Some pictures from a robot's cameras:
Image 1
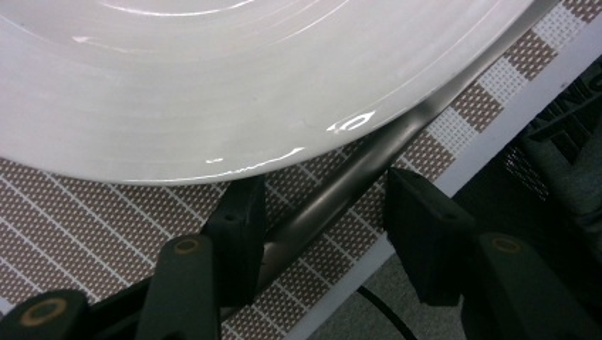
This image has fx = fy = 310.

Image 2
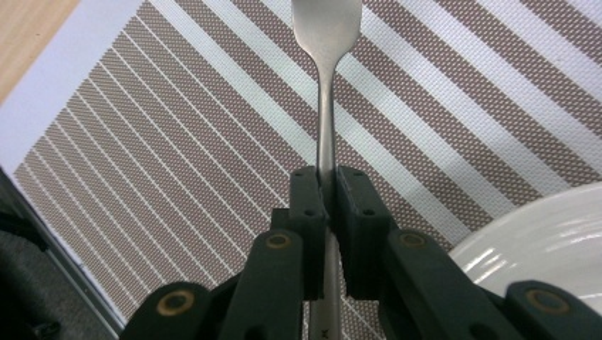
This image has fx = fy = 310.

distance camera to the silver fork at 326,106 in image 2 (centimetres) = 9.0
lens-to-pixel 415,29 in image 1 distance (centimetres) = 7.1
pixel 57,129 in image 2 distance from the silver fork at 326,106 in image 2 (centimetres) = 20.7
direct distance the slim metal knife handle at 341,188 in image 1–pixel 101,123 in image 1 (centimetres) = 7.2
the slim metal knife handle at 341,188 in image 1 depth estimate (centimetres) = 10.6
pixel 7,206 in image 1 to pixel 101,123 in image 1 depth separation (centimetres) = 3.5
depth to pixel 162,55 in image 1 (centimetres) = 8.1
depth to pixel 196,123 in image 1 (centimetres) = 7.5
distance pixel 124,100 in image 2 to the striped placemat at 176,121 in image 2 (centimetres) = 4.0
